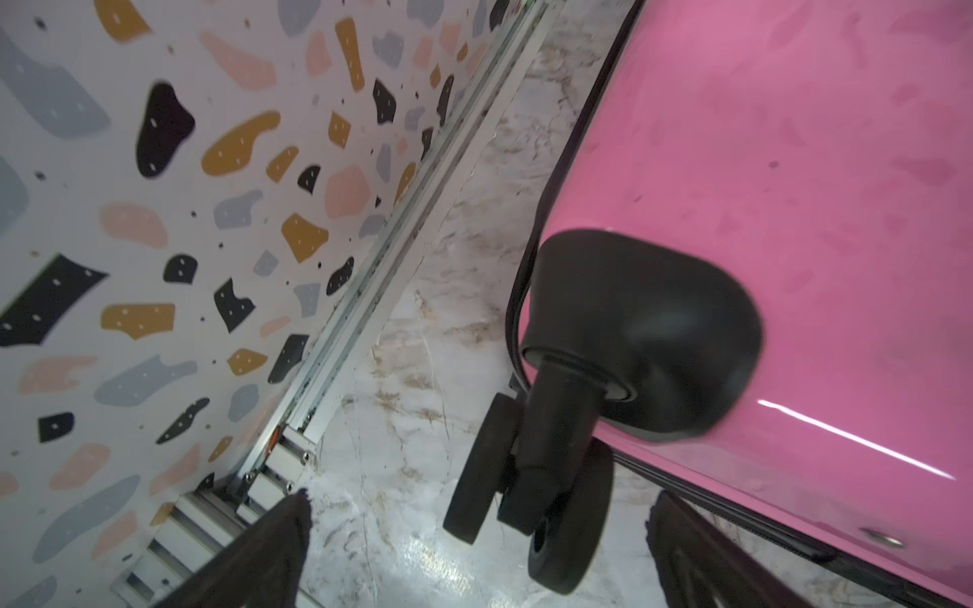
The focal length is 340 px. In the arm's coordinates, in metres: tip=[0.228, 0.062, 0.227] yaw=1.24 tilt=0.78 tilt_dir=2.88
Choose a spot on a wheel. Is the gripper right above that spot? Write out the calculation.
Wheel: pixel (565, 539)
Where the gripper would land: (486, 490)
Offset right in the picture ≈ 0.025 m
Offset up in the picture ≈ -0.012 m
Picture right, in the arm's axes = (cos(yaw), sin(yaw)) = (cos(1.24), sin(1.24)) = (0.325, 0.946)
Picture up, in the arm's axes = (-sin(yaw), cos(yaw)) = (-0.946, 0.325)
Move = offset right × picture right + offset up × picture up = 0.025 × (0.325, 0.946) + (-0.012) × (-0.946, 0.325) = (0.019, 0.020) m
Goal = tip + move = (0.228, 0.062) + (0.019, 0.020) = (0.247, 0.082) m
Length of the move = √(0.019² + 0.020²) = 0.028 m
Lined up (within 0.02 m)? 0.028 ≥ 0.02, so no
